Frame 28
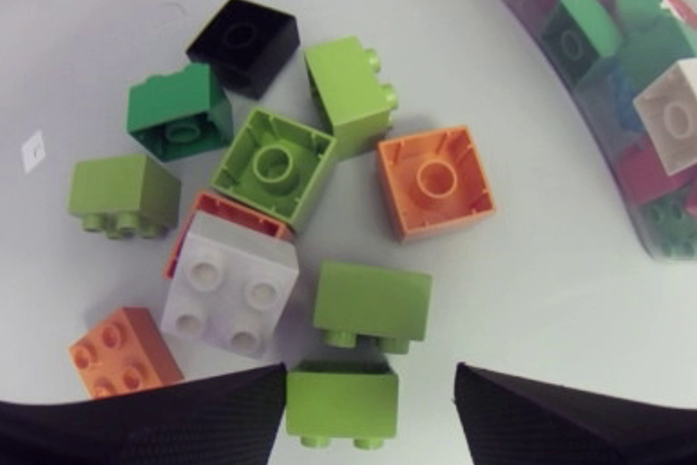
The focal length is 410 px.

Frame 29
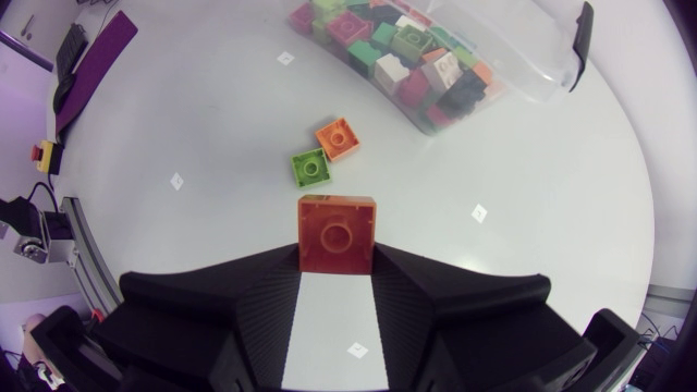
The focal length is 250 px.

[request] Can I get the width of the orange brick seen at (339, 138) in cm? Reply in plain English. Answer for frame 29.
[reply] The orange brick seen at (339, 138): about 3.3 centimeters.
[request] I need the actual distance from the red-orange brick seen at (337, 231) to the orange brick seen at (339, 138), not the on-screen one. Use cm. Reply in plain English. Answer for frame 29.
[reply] My estimate is 14.9 centimeters.
